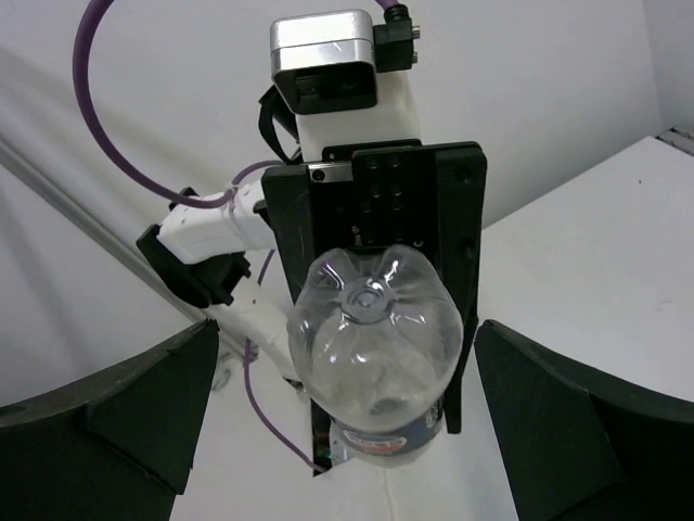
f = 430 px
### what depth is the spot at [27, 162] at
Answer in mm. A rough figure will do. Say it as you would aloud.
Seven hundred fifty-nine millimetres

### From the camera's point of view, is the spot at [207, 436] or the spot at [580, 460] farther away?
The spot at [207, 436]

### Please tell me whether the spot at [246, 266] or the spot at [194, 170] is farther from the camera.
The spot at [194, 170]

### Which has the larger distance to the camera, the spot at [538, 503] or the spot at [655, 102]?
The spot at [655, 102]

